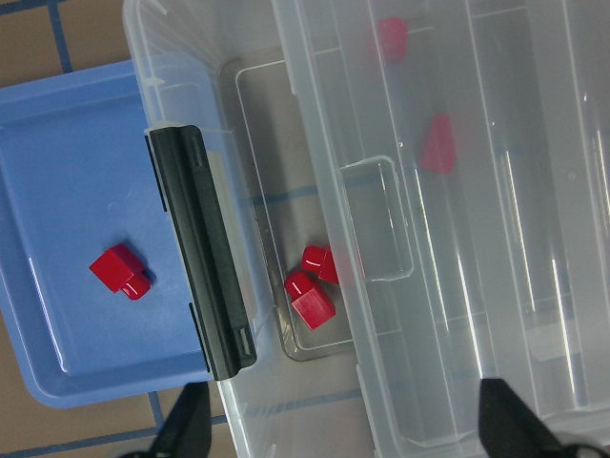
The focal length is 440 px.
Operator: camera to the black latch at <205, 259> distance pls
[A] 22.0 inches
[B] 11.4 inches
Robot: [B] 11.4 inches
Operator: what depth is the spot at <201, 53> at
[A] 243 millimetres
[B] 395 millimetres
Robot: [B] 395 millimetres
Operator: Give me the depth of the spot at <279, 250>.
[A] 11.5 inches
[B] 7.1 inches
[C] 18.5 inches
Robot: [C] 18.5 inches
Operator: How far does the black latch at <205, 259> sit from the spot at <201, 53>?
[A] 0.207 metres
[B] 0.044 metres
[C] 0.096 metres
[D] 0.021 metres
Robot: [A] 0.207 metres
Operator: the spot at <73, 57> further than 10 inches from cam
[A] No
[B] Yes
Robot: [B] Yes
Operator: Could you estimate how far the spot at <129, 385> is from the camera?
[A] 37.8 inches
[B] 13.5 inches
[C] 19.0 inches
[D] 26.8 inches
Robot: [C] 19.0 inches
